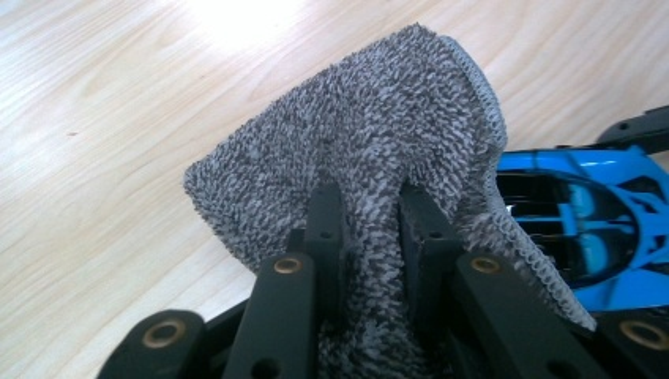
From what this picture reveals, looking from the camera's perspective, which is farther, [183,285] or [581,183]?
[183,285]

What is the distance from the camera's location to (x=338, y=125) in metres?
0.093

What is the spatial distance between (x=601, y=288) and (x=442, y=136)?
87 millimetres

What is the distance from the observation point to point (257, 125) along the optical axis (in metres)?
0.101

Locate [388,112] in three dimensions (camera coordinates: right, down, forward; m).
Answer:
(0.014, -0.020, 0.089)

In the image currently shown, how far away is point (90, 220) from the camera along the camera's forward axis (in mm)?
166

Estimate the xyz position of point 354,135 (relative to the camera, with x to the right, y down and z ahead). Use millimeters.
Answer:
(5, -14, 89)

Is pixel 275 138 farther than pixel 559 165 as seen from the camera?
No

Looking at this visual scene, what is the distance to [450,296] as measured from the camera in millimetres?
64

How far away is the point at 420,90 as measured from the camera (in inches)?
3.58

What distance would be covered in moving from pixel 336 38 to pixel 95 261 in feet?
0.546

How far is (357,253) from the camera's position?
7.7cm

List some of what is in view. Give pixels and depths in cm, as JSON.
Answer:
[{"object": "grey cloth", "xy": [379, 135], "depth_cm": 8.6}]

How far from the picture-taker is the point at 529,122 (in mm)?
166

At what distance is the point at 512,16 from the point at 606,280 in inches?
5.69

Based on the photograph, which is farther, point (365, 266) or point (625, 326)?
point (365, 266)

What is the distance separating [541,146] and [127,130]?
0.210 meters

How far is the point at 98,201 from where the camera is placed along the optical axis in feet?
0.555
